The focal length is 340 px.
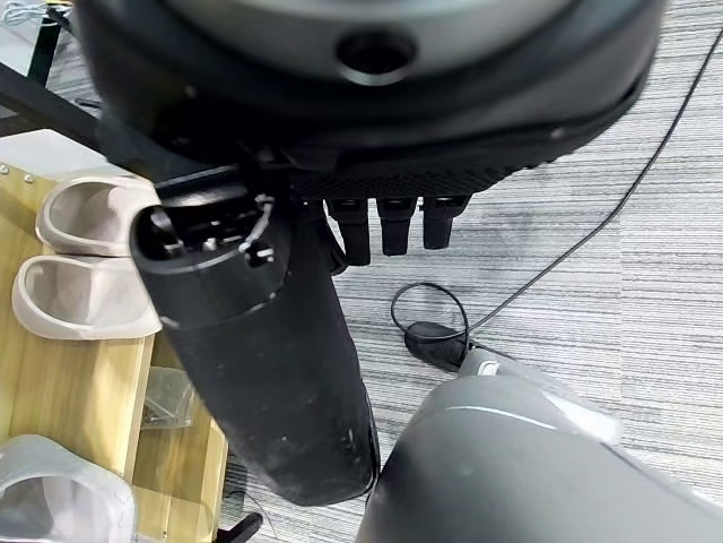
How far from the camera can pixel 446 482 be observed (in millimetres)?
76

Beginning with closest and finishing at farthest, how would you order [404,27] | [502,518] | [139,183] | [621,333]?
1. [404,27]
2. [502,518]
3. [139,183]
4. [621,333]

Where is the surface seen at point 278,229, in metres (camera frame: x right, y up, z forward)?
(-0.016, 0.010, 0.063)

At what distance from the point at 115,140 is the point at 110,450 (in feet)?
1.51

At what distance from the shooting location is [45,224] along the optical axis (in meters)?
0.37

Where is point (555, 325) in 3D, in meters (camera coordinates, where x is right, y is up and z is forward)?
(0.315, -0.072, 0.554)

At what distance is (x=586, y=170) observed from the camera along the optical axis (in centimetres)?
56.8

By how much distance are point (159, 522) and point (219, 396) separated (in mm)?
655

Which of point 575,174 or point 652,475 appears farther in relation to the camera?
point 575,174

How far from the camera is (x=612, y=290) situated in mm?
538

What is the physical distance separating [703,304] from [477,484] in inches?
25.45

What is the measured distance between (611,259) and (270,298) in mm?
636

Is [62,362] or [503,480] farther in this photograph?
[62,362]

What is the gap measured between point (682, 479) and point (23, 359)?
0.95 m

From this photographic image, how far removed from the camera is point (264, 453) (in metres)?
0.08

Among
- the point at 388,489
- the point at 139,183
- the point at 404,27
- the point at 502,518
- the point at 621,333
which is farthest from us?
the point at 621,333

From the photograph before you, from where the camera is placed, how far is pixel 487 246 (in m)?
0.60

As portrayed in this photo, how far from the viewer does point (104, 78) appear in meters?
0.04

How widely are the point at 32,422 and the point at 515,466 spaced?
1.989ft

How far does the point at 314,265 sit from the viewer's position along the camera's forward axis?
72mm

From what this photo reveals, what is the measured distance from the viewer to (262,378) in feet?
0.22

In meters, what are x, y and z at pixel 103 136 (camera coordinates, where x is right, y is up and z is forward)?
(-0.045, 0.025, 0.058)
